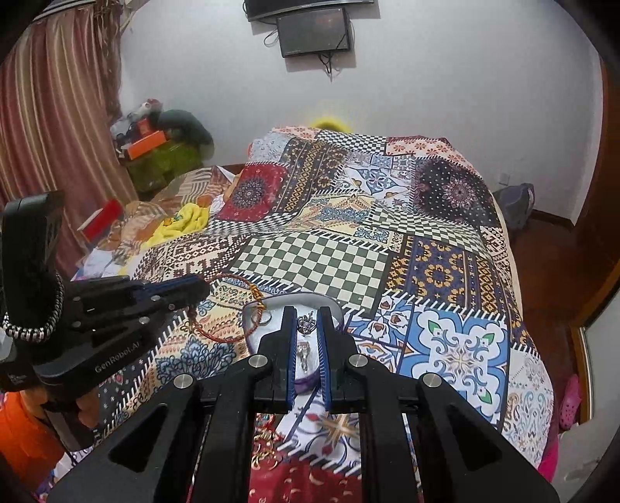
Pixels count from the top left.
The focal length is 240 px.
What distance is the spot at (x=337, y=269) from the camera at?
0.309 meters.
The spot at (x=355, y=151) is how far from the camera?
Its depth is about 0.715 meters.
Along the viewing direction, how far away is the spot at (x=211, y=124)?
I'd say 1.494 meters.
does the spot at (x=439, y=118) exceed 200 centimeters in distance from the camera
No.
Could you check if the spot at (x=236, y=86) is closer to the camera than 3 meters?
Yes.
